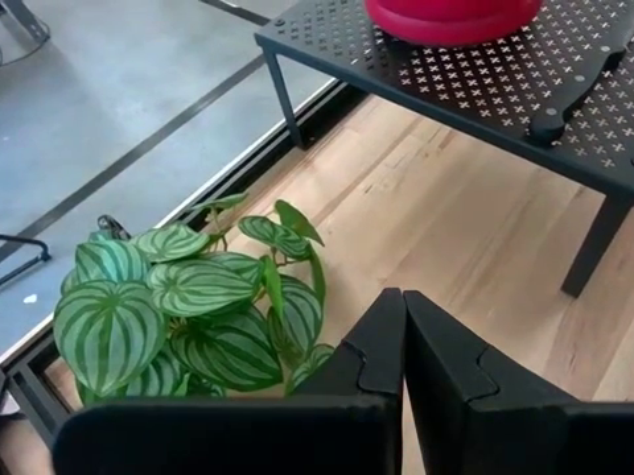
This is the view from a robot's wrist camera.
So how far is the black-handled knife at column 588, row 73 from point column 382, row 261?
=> 212 millimeters
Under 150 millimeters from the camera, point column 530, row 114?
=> no
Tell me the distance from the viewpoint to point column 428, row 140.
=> 451 millimeters
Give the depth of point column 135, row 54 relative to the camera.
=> 2378 millimeters
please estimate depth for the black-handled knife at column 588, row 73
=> 260 millimeters
